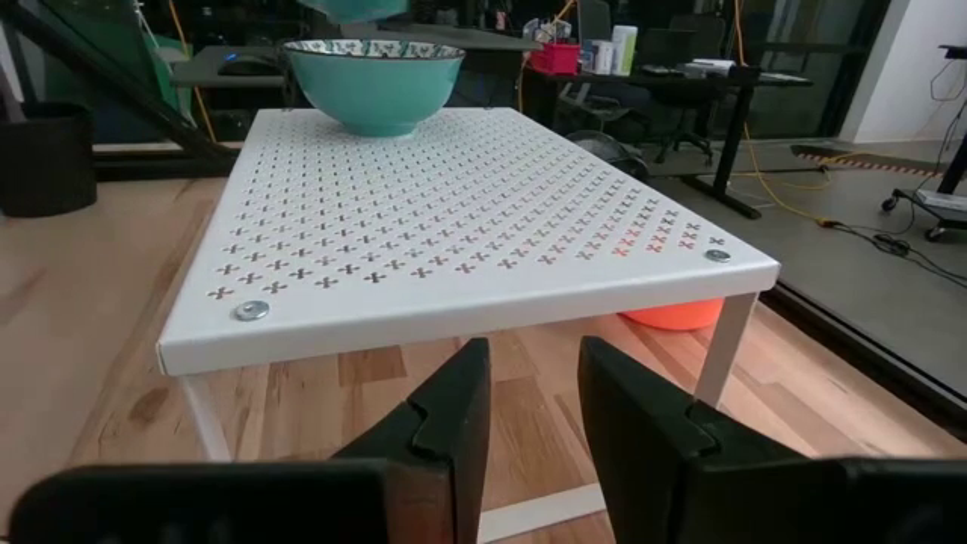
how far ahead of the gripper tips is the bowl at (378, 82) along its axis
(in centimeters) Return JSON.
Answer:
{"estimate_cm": 21.5}
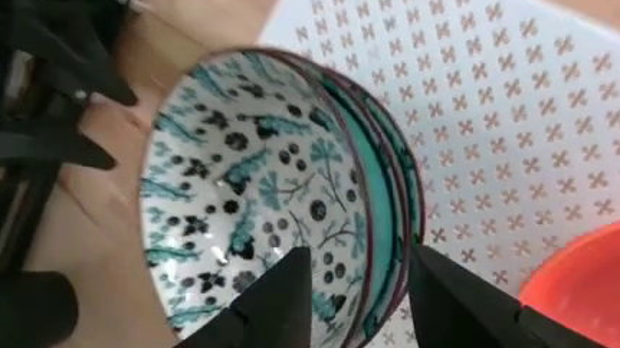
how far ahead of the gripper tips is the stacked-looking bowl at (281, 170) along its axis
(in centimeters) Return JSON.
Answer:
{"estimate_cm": 10.7}
